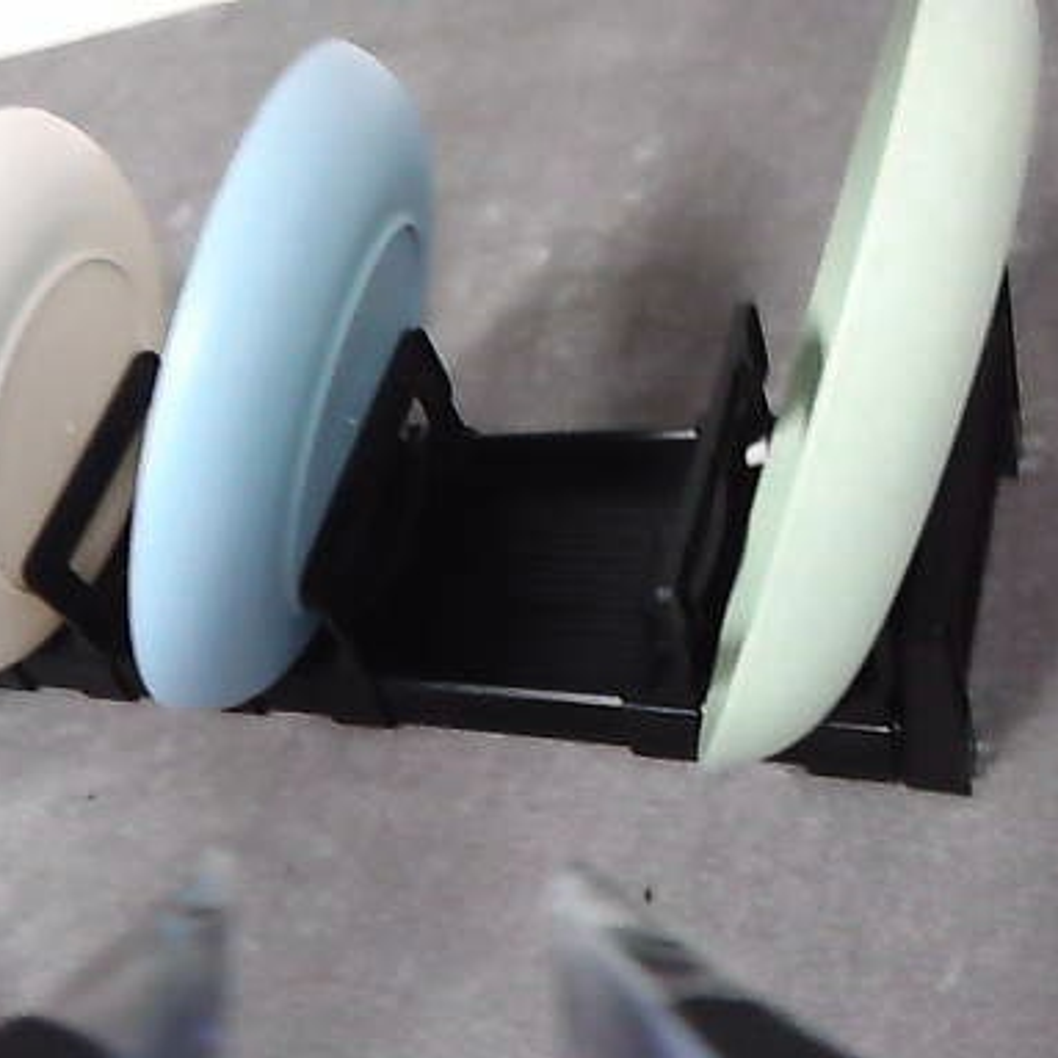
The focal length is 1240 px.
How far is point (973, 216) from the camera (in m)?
0.208
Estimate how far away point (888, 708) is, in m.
0.318
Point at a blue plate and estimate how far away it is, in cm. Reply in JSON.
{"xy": [305, 288], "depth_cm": 29.3}
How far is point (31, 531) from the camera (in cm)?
43.7
